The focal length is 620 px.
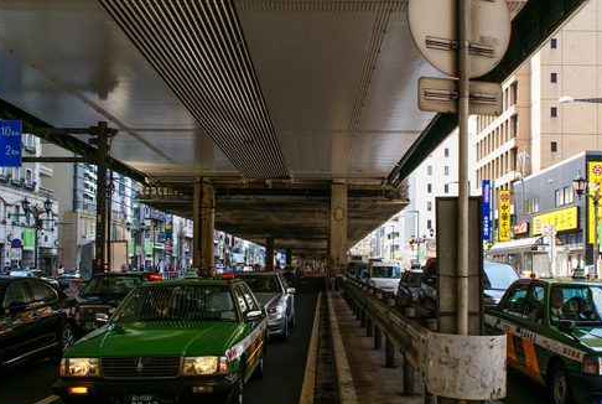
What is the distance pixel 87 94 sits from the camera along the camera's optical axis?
21.3 m

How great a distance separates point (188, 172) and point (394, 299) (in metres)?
28.2

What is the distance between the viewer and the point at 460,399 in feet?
13.3

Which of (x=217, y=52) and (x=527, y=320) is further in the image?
(x=217, y=52)

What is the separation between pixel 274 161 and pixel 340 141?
18.5 ft

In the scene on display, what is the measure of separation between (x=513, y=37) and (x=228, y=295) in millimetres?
10778

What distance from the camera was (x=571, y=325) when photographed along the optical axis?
6896 mm

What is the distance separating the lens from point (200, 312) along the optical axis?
7632mm

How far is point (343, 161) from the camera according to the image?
32.9m

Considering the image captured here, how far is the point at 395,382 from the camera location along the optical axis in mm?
7767

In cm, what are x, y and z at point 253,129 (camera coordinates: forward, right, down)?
(2502, -187, -288)

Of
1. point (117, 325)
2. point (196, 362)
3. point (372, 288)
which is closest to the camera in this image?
point (196, 362)

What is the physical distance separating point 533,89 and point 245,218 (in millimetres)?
31901

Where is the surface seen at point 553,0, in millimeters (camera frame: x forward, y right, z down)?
(12730, 5282, -4225)

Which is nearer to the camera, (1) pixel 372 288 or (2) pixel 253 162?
(1) pixel 372 288

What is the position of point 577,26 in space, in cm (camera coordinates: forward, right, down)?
(6117, 2797, -1774)

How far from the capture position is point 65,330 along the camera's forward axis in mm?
10923

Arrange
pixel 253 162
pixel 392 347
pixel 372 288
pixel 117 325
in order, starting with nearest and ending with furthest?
pixel 117 325 < pixel 392 347 < pixel 372 288 < pixel 253 162

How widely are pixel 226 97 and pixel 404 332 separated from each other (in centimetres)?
1520

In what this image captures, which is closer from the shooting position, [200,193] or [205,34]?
[205,34]

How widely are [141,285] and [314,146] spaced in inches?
842

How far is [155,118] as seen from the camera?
937 inches

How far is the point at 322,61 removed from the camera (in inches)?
676
